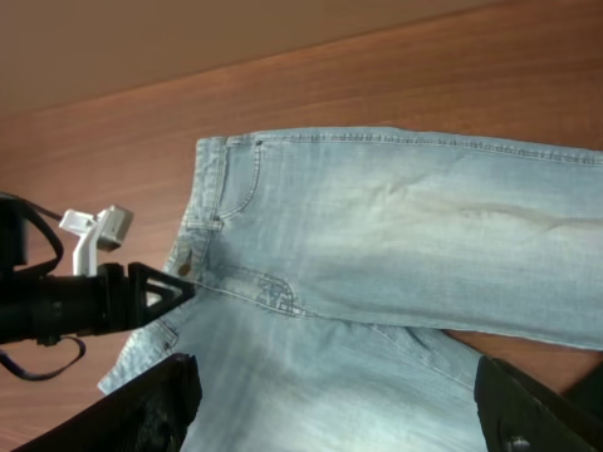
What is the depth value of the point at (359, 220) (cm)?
~46.4 cm
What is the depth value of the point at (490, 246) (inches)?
~15.8 in
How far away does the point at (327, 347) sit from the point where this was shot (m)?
~0.433 m
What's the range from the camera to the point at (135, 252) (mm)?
~574 mm
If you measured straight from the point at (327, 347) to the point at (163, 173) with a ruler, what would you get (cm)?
~34.4 cm
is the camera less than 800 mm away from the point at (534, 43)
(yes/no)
yes
